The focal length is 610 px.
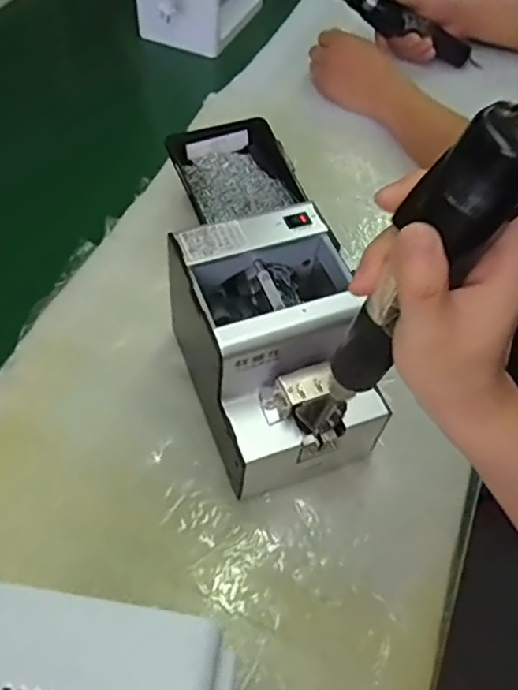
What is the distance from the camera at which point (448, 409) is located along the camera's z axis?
328 millimetres

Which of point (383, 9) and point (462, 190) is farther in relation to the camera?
point (383, 9)

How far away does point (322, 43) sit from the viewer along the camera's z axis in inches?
31.83

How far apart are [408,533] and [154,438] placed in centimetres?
23.0

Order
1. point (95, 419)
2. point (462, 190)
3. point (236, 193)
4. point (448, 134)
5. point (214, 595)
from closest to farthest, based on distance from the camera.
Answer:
point (462, 190), point (214, 595), point (95, 419), point (236, 193), point (448, 134)

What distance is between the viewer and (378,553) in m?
0.501

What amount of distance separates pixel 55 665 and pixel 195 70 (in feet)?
3.004

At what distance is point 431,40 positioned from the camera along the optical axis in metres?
0.865

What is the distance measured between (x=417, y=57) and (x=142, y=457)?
2.316 feet

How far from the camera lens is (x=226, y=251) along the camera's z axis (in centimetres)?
47.0

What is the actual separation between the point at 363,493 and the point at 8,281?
541 mm

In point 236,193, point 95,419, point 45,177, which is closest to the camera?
point 95,419

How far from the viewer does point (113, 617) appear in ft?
0.952

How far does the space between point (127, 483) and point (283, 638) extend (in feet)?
0.576

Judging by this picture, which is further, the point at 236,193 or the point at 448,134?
the point at 448,134

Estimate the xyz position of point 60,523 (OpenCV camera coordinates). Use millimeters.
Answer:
(-161, 144, 506)

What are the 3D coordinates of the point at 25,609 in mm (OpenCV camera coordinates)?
(-107, 121, 287)

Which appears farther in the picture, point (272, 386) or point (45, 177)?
point (45, 177)

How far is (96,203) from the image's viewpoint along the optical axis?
0.814 metres

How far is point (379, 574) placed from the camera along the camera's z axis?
19.36 inches

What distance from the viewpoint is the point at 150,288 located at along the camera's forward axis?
603mm

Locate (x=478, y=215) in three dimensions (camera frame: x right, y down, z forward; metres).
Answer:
(0.092, -0.055, 0.256)

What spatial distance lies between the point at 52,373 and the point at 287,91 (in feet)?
1.672
